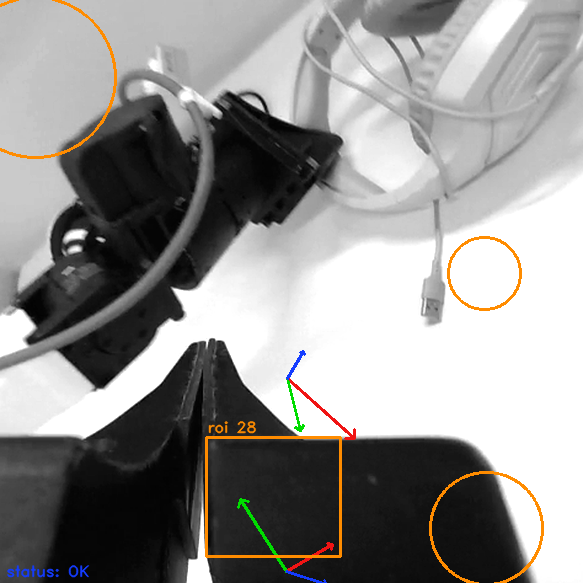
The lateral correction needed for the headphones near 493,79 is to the right.
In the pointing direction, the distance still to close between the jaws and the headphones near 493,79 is 18.3 centimeters.
